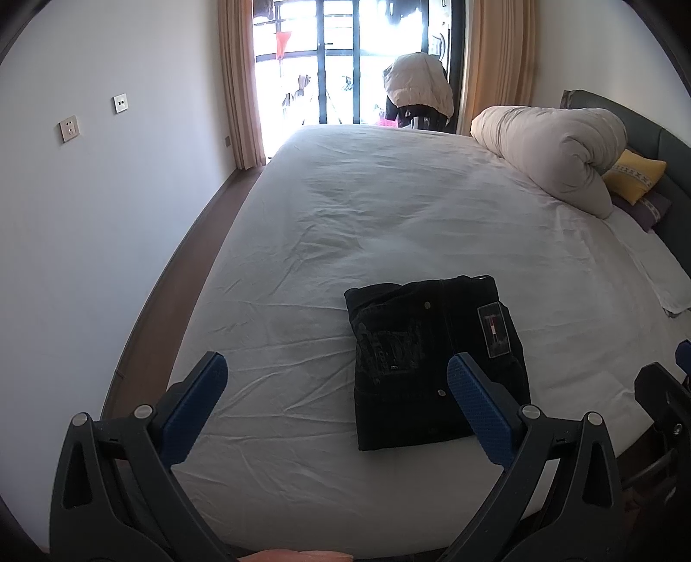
Q1. Locate the white bed and estimate the distance from the camera (mm). Format: JSON
A1. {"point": [389, 208], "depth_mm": 635}

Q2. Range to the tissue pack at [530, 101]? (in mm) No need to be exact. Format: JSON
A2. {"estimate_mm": null}

Q3. From where the camera is, is the spot at pixel [302, 305] the more distant one compared to the spot at pixel [419, 397]? Format: JSON
A3. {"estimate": true}

